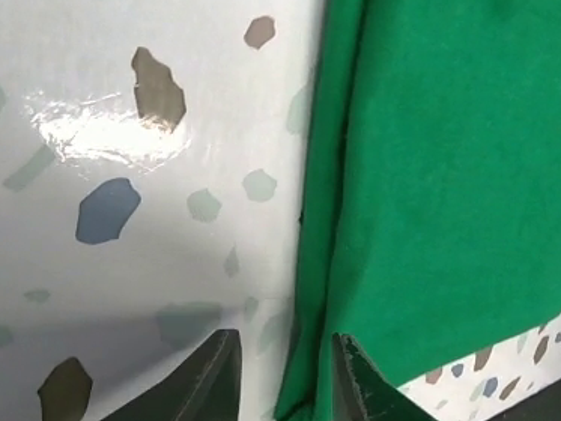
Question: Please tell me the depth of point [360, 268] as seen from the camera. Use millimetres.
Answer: 165

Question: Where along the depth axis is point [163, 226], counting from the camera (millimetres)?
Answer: 135

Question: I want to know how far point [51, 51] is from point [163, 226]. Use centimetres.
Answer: 4.4

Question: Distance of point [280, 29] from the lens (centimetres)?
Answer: 13.6

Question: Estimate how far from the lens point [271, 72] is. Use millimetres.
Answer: 139

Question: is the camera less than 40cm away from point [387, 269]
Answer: yes

